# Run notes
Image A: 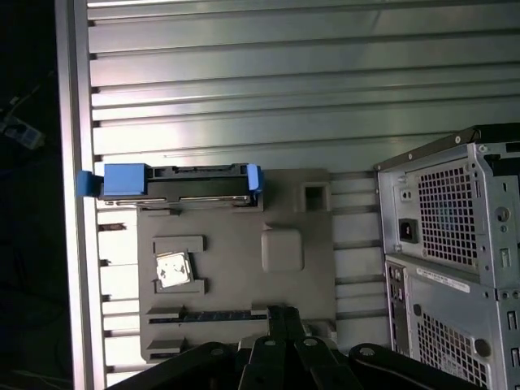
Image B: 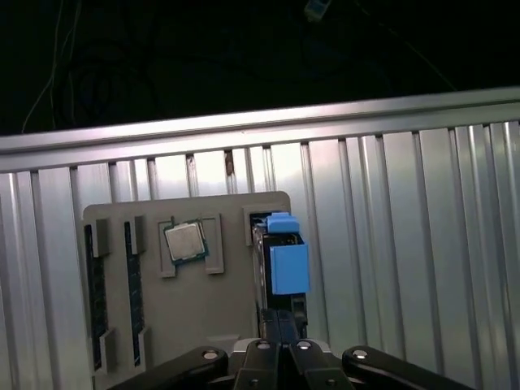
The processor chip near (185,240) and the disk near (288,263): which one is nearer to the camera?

disk

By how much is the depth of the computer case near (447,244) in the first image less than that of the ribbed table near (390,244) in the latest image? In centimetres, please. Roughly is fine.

7

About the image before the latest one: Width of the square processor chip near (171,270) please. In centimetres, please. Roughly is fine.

4

